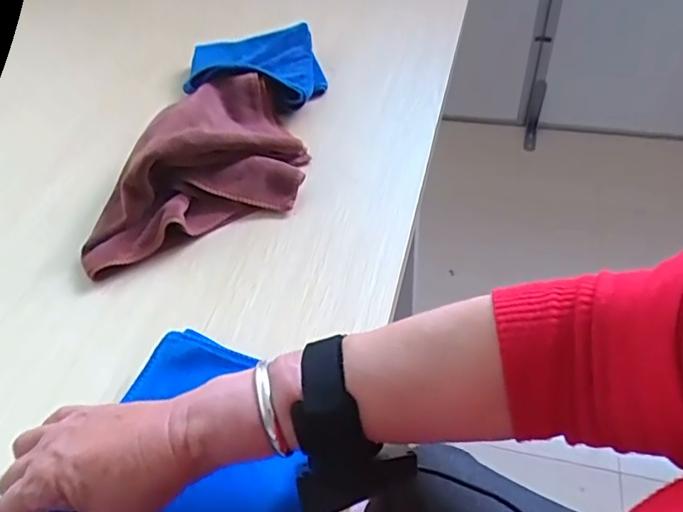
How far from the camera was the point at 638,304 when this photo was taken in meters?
0.24

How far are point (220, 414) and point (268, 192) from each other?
300 millimetres

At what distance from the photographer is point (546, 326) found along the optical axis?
268 mm

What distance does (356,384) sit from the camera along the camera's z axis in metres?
0.29

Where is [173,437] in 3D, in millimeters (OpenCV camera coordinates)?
(-89, 96, 299)

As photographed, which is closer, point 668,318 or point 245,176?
point 668,318

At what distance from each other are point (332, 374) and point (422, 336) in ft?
0.17

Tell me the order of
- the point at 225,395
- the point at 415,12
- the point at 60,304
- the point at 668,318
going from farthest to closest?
the point at 415,12 → the point at 60,304 → the point at 225,395 → the point at 668,318

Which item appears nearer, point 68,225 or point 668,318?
point 668,318

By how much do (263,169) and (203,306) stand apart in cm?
16.0

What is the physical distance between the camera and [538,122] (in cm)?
217.0

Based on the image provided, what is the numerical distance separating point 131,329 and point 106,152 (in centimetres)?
27.2

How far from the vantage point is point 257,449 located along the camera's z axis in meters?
0.30

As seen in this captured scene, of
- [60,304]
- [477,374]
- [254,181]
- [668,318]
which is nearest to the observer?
[668,318]

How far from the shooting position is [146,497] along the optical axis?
0.29 metres

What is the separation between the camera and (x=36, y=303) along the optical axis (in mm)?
495

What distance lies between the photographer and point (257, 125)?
0.65 m

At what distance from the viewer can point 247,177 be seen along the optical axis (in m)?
0.56

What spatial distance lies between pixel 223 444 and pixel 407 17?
2.875 feet

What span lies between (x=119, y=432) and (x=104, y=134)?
1.533 ft

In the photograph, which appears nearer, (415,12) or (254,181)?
(254,181)

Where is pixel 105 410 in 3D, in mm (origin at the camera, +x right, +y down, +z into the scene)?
(-143, 94, 341)

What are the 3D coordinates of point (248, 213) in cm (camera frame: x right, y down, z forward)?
(-9.2, -4.2, 55.6)
